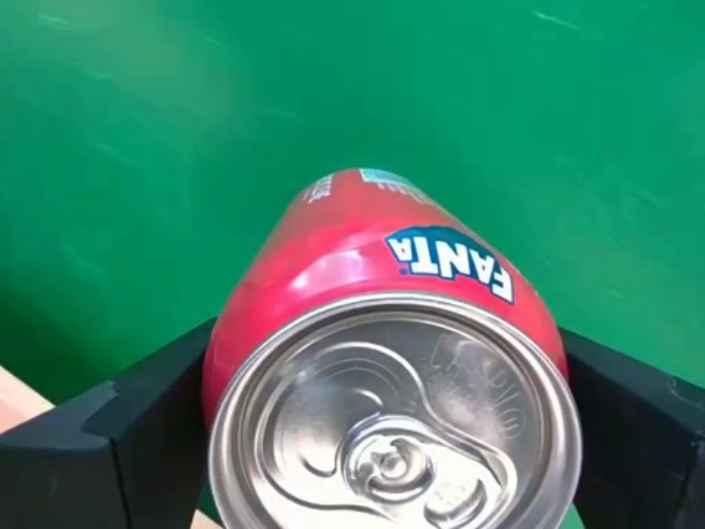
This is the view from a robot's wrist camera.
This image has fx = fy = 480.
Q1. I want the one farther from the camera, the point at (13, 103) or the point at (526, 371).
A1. point at (13, 103)

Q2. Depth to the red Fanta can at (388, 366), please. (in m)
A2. 0.070

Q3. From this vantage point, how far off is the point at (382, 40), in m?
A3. 0.164

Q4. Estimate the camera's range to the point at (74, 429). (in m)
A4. 0.054

